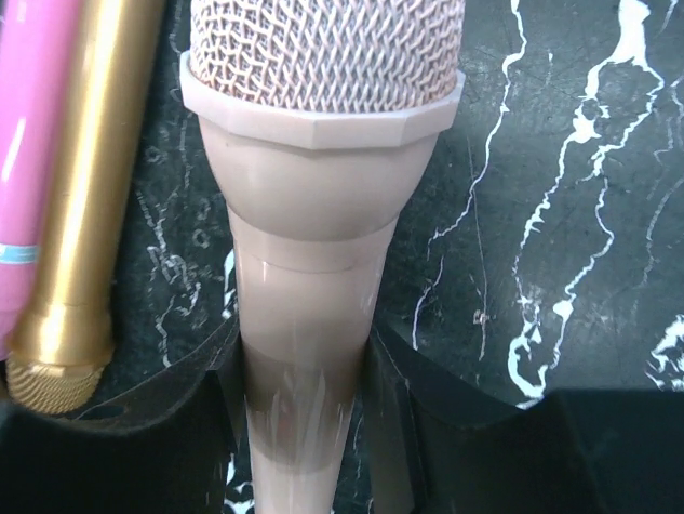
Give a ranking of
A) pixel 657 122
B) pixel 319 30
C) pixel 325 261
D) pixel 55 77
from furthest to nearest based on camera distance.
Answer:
1. pixel 55 77
2. pixel 657 122
3. pixel 325 261
4. pixel 319 30

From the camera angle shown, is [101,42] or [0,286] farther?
[0,286]

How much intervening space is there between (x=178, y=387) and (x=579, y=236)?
0.530 feet

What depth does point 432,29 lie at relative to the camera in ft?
0.25

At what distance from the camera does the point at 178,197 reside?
0.22 m

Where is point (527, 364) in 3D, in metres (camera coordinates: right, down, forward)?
(0.078, 0.045, 0.202)

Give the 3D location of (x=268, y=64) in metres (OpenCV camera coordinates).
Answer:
(-0.011, -0.030, 0.072)

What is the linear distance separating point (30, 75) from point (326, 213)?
7.19 inches

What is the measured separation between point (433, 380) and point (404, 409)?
14 mm

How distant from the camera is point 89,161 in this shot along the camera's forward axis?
0.19 metres

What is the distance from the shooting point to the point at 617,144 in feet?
0.58

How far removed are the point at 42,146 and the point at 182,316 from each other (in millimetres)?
102

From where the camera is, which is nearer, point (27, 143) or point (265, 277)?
point (265, 277)

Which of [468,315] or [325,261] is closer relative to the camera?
[325,261]

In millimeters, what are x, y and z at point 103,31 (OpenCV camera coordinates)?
(-95, -89, 180)

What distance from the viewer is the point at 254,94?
75 millimetres

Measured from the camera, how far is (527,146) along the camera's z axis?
0.18 m

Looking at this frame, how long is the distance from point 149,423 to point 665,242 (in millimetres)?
190

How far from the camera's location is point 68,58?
192mm

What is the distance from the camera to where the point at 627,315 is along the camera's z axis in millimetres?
189

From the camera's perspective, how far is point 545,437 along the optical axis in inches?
1.44

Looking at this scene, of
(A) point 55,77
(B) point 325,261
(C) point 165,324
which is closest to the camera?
(B) point 325,261
